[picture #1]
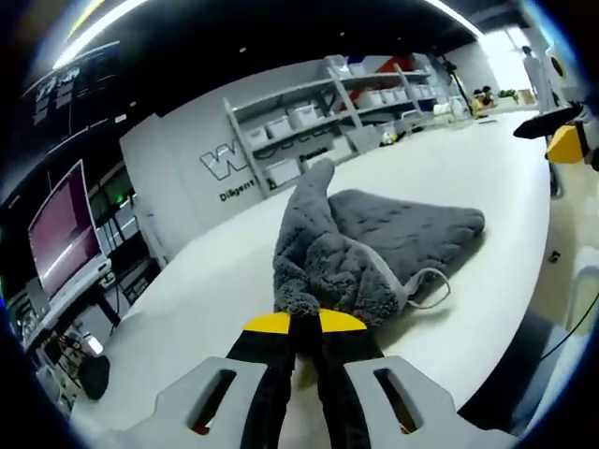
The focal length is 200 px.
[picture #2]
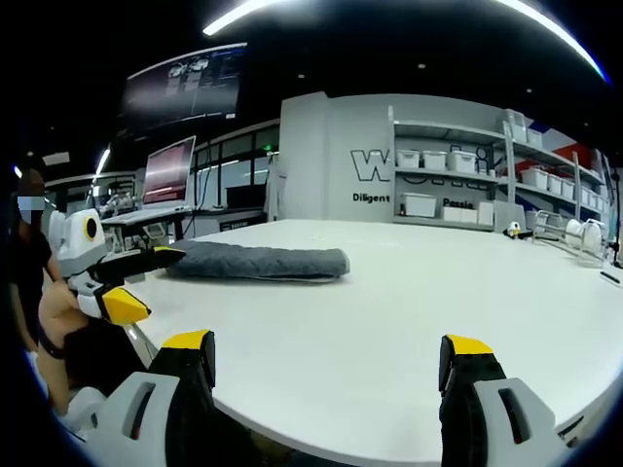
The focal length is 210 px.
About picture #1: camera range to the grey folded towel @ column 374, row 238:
17.7 cm
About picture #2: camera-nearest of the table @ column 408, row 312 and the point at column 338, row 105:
the table @ column 408, row 312
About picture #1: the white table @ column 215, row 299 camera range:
23.6 cm
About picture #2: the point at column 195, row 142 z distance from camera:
53.1 cm
